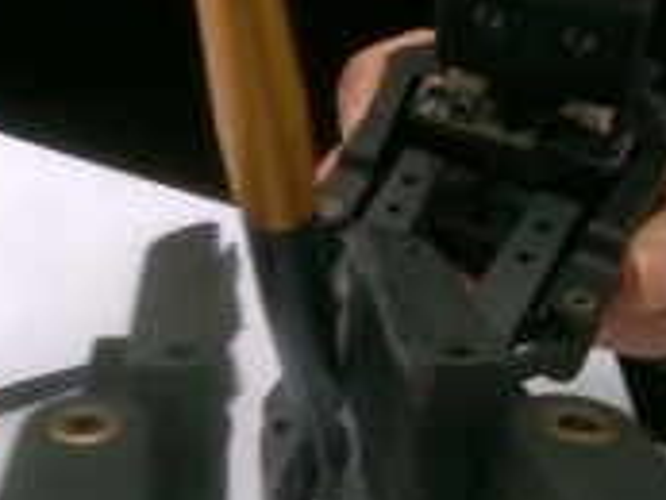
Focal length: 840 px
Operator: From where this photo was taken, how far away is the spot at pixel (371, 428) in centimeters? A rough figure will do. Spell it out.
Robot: nine centimetres
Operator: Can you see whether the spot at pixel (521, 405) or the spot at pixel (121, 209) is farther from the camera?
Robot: the spot at pixel (121, 209)
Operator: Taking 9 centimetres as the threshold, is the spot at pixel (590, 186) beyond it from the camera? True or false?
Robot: true
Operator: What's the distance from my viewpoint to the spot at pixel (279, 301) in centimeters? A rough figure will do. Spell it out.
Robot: nine centimetres
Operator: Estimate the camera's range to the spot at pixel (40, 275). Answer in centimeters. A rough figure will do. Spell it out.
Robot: thirty-eight centimetres
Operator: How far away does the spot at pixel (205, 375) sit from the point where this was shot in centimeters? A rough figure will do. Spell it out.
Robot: eight centimetres
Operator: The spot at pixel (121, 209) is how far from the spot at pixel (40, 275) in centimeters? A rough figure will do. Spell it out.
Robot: nine centimetres
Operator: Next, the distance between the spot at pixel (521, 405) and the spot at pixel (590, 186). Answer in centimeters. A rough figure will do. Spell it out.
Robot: twelve centimetres
